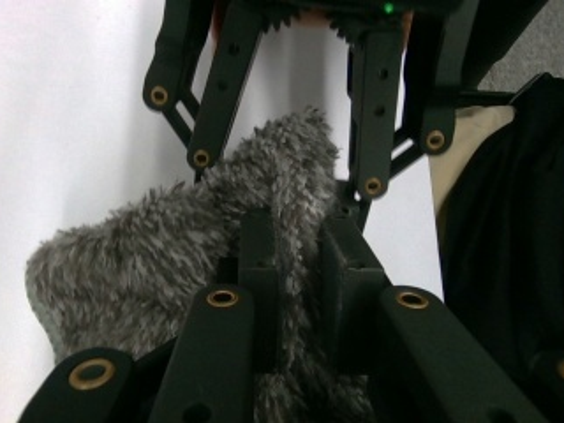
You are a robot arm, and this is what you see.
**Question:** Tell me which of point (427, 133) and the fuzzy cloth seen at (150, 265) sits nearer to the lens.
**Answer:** The fuzzy cloth seen at (150, 265).

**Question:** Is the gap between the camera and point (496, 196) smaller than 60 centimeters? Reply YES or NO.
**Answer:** YES.

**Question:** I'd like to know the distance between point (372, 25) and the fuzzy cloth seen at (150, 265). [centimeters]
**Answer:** 8.6 centimeters.

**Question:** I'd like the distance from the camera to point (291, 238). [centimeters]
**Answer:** 8.9 centimeters.

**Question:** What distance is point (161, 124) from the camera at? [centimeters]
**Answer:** 19.0 centimeters.

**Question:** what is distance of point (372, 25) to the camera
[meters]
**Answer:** 0.105 meters.

